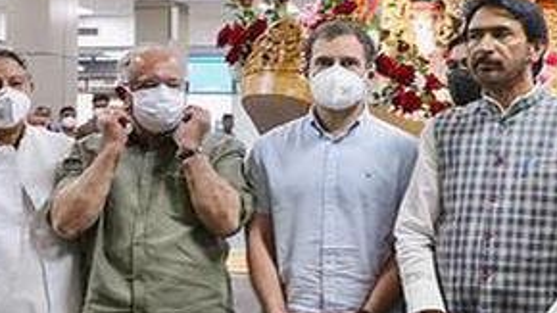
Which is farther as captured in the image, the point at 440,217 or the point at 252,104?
the point at 252,104

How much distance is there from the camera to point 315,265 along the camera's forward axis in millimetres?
2464

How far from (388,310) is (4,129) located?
3.56ft

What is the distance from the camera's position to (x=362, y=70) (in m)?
2.50

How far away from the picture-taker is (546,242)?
2.14 m

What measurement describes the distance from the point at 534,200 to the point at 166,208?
920mm

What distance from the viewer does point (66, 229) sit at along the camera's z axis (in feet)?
8.33

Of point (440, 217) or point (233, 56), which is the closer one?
point (440, 217)

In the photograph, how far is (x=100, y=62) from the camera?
19.0 meters

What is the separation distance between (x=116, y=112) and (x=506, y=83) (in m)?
0.96

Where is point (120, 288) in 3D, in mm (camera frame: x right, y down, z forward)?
(-383, 322, 2512)

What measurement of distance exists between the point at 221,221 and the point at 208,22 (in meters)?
13.1

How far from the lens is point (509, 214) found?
7.10ft

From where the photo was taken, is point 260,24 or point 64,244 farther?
point 260,24

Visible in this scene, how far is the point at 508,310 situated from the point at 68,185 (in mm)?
1117

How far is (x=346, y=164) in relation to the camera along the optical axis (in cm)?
249

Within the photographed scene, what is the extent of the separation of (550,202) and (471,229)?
0.18m

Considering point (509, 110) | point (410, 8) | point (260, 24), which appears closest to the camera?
point (509, 110)

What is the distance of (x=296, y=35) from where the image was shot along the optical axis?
450cm

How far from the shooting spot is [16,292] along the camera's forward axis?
261cm

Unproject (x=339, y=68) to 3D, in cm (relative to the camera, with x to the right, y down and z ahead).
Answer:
(15, -21, 248)

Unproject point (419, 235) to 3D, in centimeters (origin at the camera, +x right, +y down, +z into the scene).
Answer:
(32, 18, 229)

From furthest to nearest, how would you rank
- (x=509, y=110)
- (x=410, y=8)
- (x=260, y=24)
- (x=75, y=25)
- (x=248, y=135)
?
(x=248, y=135)
(x=75, y=25)
(x=410, y=8)
(x=260, y=24)
(x=509, y=110)
